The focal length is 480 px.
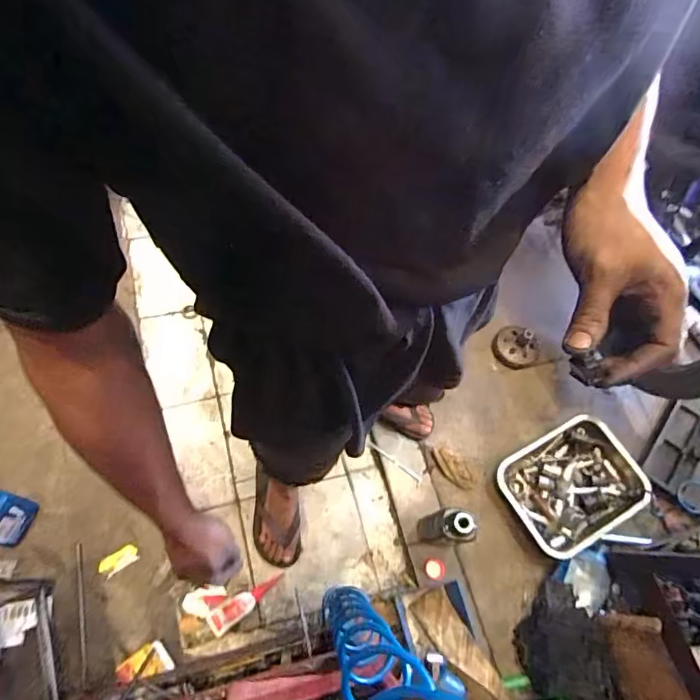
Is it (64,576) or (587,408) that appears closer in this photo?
(64,576)

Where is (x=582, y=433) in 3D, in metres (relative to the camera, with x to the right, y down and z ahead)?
(0.605, 0.225, 1.311)

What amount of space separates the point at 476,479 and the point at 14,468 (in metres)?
1.187

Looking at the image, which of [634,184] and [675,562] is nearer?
[634,184]

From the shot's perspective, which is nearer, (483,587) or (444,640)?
(444,640)

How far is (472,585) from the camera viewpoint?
1167 mm

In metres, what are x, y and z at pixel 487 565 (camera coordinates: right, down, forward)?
(0.334, 0.535, 1.193)

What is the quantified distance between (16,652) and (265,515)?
63.6cm

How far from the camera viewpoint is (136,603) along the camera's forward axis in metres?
1.065

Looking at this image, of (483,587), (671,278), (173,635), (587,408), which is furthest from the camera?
(587,408)

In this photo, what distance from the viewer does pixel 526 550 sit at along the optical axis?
119.3 cm

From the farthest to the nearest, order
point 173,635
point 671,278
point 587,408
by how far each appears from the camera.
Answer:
1. point 587,408
2. point 173,635
3. point 671,278

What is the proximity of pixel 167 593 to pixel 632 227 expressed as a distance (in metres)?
1.160

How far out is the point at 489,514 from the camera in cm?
123.4

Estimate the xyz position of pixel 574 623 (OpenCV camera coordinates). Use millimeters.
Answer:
(491, 609, 1077)

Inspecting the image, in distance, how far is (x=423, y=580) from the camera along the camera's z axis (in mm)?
1148

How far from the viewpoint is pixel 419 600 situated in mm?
1122

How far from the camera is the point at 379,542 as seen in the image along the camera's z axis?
1202 mm

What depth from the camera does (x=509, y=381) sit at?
141.4 cm

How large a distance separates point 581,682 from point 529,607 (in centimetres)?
16.3

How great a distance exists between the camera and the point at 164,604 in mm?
1075

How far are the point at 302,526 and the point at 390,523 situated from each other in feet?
0.737

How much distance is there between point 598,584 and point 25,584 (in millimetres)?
1283
